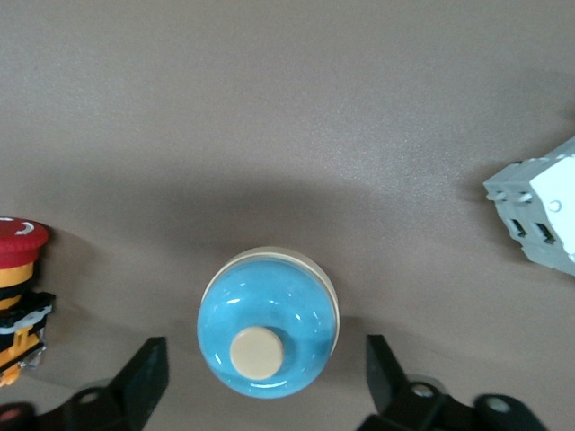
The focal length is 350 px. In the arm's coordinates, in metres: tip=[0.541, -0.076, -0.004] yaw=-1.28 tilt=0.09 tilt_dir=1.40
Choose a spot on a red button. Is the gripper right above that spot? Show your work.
Red button: pixel (18, 242)
Going straight down, the gripper lands at: (266, 343)
Offset right in the image: about -0.104 m
Offset up in the image: about 0.051 m
Image right, in the arm's axes = (cos(yaw), sin(yaw)) = (cos(-1.28), sin(-1.28)) = (0.287, -0.958)
Image up, in the arm's axes = (-sin(yaw), cos(yaw)) = (0.958, 0.287)
Move = offset right * image right + offset up * image up = -0.104 * (0.287, -0.958) + 0.051 * (0.958, 0.287) = (0.019, 0.114) m
New position = tip + move = (0.541, -0.076) + (0.019, 0.114) = (0.560, 0.038) m
Length of the move = sqrt(0.019^2 + 0.114^2) = 0.116 m
Lined up (within 0.02 m)? 0.116 >= 0.02, so no
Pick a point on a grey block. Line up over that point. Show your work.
Grey block: pixel (540, 215)
Going straight down, the gripper lands at: (266, 343)
Offset right in the image: about 0.105 m
Offset up in the image: about 0.061 m
Image right, in the arm's axes = (cos(yaw), sin(yaw)) = (cos(-1.28), sin(-1.28)) = (0.287, -0.958)
Image up, in the arm's axes = (-sin(yaw), cos(yaw)) = (0.958, 0.287)
Move = offset right * image right + offset up * image up = 0.105 * (0.287, -0.958) + 0.061 * (0.958, 0.287) = (0.089, -0.083) m
New position = tip + move = (0.541, -0.076) + (0.089, -0.083) = (0.630, -0.159) m
Length of the move = sqrt(0.089^2 + (-0.083)^2) = 0.122 m
Lined up already (within 0.02 m)? 0.122 >= 0.02, so no
